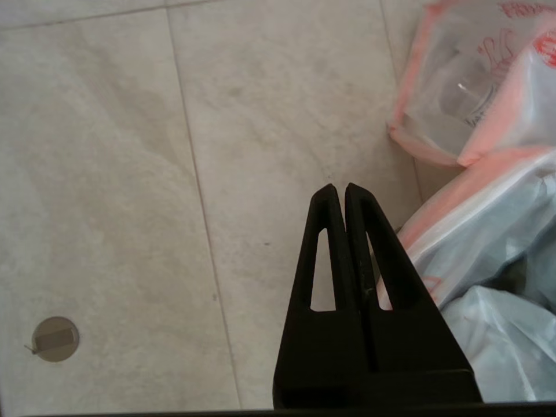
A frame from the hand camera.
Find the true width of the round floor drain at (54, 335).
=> 63 mm
